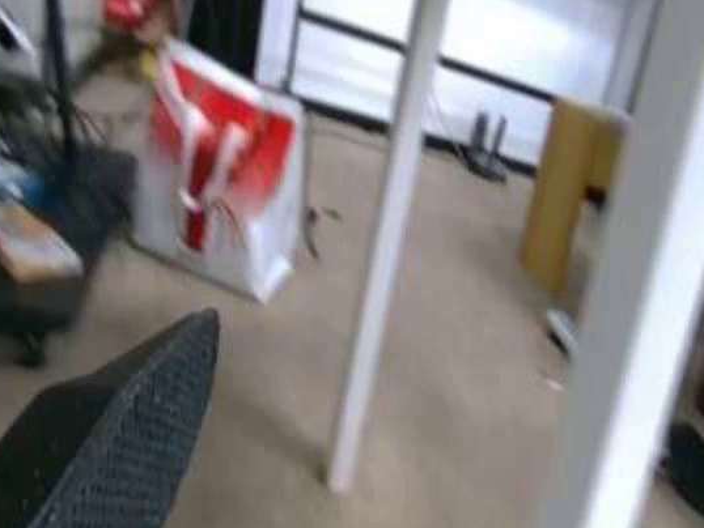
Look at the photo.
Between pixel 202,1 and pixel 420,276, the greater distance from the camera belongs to pixel 202,1.
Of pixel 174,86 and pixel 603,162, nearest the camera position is pixel 174,86.
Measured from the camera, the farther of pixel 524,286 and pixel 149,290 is pixel 524,286.
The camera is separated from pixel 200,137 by 1.26 m.
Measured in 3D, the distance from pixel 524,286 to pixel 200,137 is 1.00 m.
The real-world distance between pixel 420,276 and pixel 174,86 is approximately 0.70 m.
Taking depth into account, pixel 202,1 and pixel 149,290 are 1.71 m apart.
